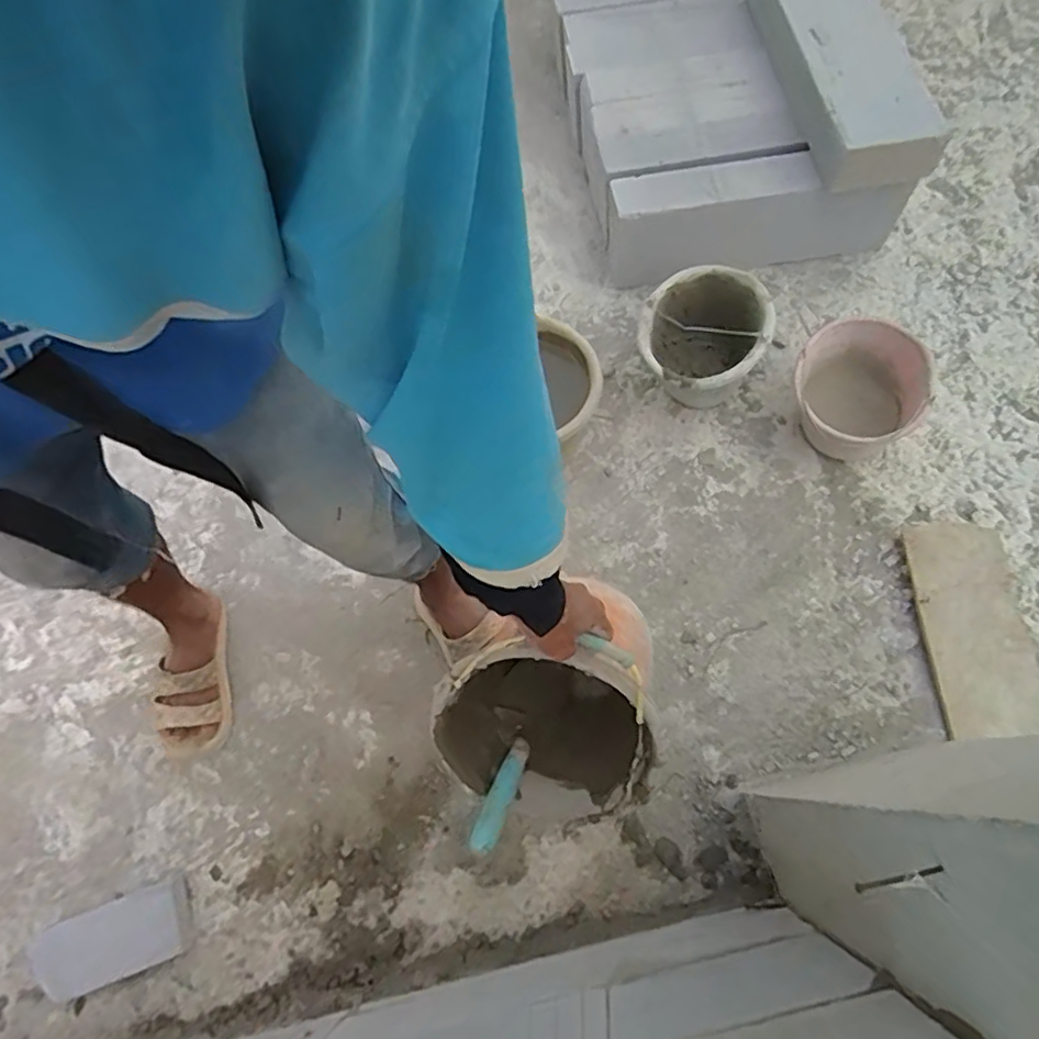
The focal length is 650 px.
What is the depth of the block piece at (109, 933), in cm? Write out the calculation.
Edges: (33, 976), (190, 910)
Physical size ≈ 24.0 cm
Size in the image = √((190 - 33)² + (976 - 910)²) = 170 px
Depth = focal length × physical size / size in the image = 650 × 24.0 / 170 = 91.8 cm
